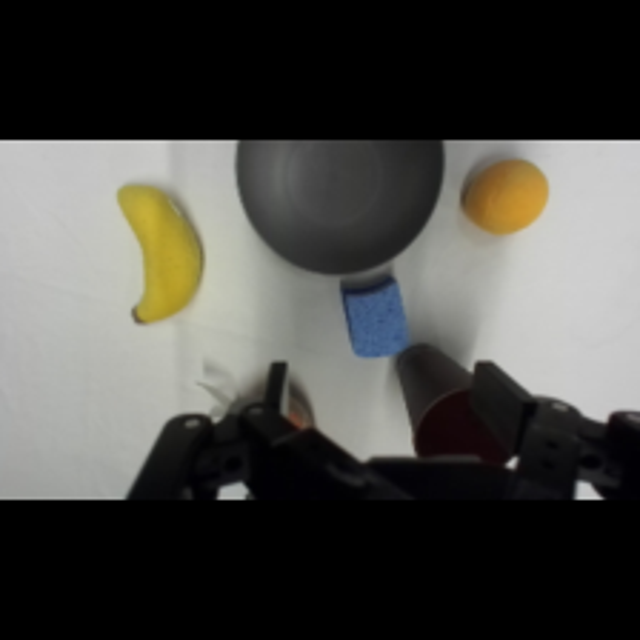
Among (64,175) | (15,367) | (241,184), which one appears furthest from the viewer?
(15,367)

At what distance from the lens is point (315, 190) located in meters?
0.346

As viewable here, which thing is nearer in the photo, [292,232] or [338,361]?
[292,232]

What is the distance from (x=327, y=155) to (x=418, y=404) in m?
0.252

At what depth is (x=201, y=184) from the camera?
351 millimetres

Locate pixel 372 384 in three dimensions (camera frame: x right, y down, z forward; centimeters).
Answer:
(6.3, 7.3, 42.1)

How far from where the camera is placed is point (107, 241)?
14.43 inches

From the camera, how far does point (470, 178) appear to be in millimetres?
352

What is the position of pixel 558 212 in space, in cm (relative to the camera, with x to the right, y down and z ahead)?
(25.0, -11.8, 36.4)

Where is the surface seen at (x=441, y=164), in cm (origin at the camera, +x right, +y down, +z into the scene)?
(11.1, -14.9, 32.0)

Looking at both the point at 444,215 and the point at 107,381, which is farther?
the point at 107,381

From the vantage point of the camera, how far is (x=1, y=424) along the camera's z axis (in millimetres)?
431

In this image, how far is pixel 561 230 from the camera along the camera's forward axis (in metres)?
0.369

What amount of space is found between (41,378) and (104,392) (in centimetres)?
7.4

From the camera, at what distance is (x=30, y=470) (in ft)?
1.481

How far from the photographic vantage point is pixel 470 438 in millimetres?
315

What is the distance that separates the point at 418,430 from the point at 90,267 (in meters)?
0.376

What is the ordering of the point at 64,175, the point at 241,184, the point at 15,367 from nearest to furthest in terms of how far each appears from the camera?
the point at 241,184 < the point at 64,175 < the point at 15,367

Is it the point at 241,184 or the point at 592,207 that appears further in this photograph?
the point at 592,207

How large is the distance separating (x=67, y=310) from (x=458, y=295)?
0.441 metres

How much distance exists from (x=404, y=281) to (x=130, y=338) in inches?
12.61

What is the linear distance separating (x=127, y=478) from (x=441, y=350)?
0.439 metres

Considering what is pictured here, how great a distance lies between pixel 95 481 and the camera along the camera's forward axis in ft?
1.503
